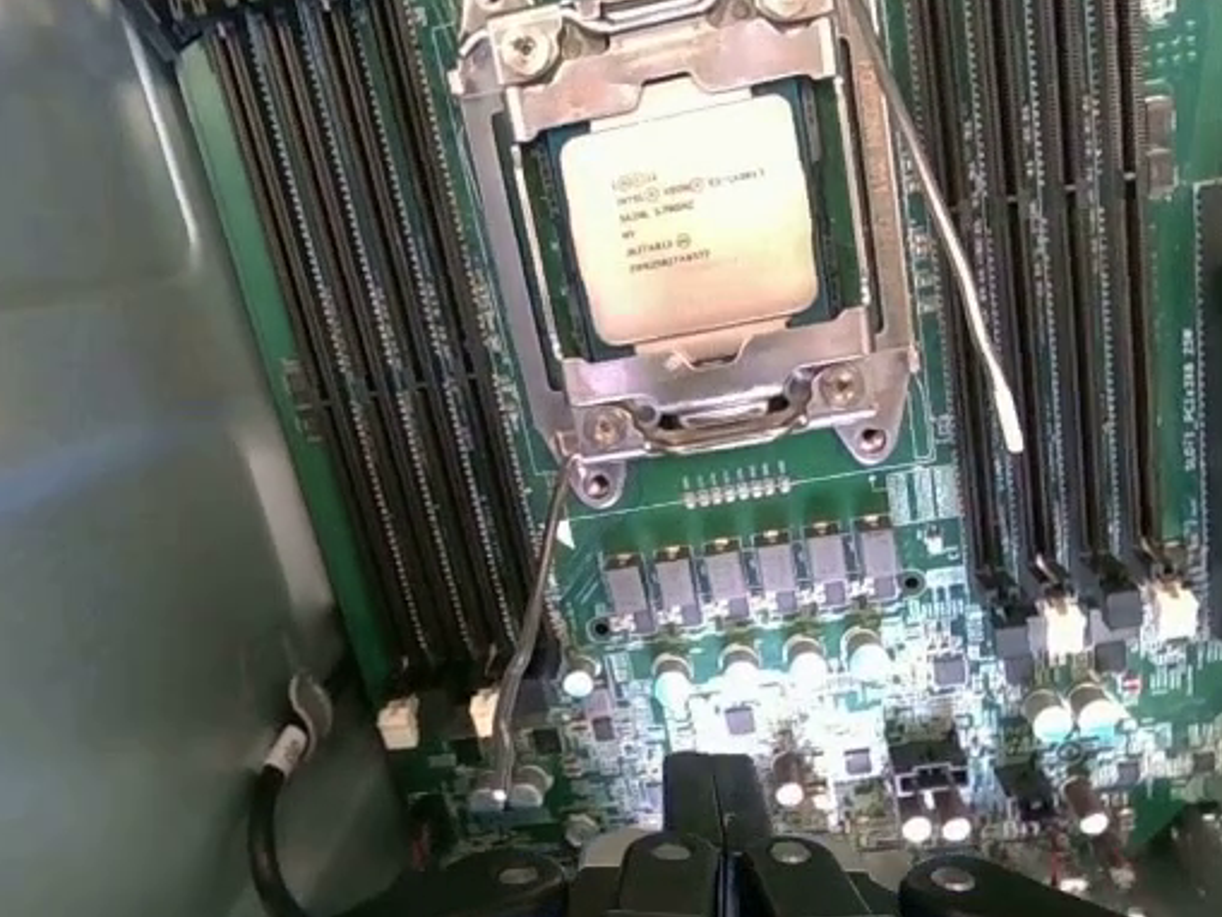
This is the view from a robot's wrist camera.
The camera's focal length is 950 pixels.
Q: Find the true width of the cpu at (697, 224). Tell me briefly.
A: The span of the cpu at (697, 224) from edge to edge is 1.7 inches.
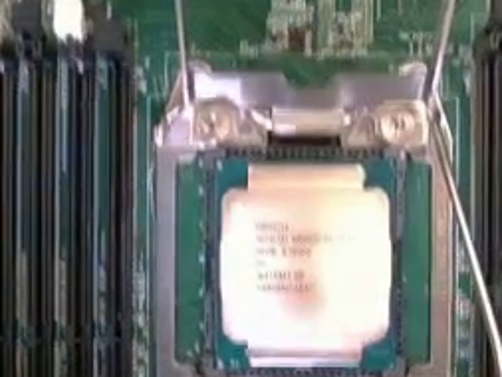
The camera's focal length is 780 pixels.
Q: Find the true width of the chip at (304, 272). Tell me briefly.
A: The span of the chip at (304, 272) from edge to edge is 1.7 inches.
